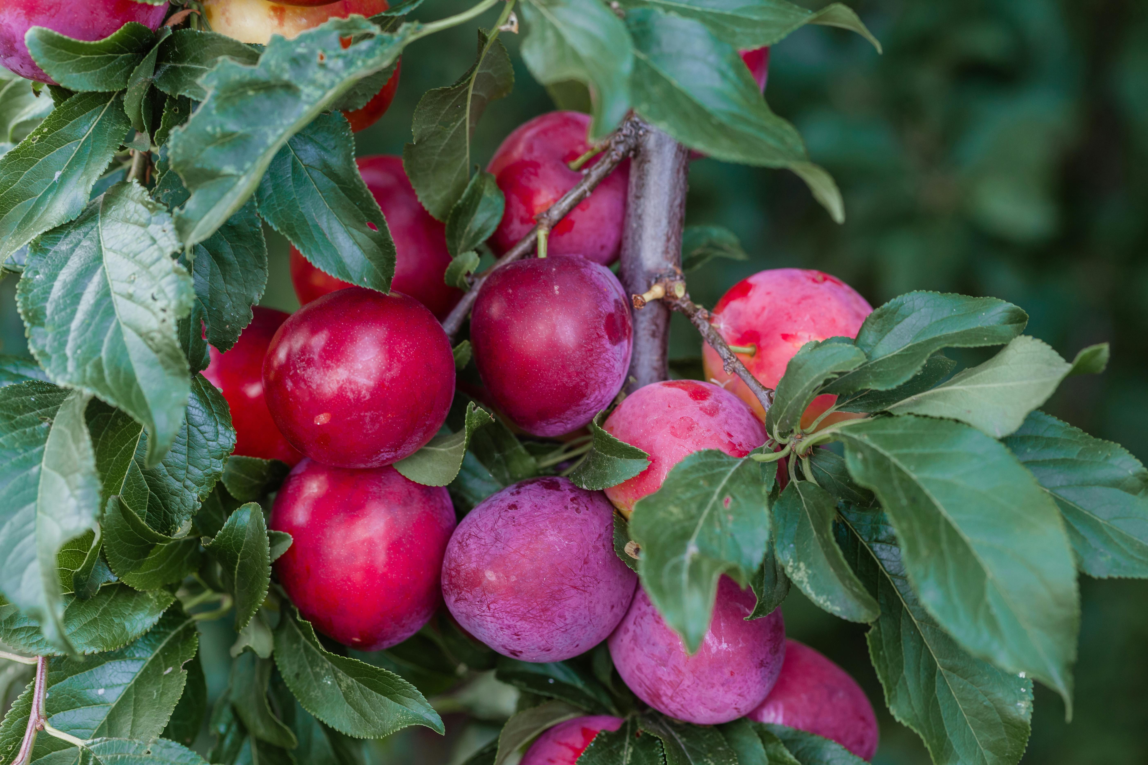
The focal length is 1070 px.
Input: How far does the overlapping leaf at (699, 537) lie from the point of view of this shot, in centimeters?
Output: 22.6 centimeters
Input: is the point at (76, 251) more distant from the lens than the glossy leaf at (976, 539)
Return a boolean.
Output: true
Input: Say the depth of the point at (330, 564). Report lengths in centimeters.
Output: 28.5 centimeters
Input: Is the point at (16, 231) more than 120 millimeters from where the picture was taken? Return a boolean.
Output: true
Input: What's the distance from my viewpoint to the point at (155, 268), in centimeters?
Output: 23.7 centimeters
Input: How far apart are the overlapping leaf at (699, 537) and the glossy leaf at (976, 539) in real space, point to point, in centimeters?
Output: 5.5 centimeters
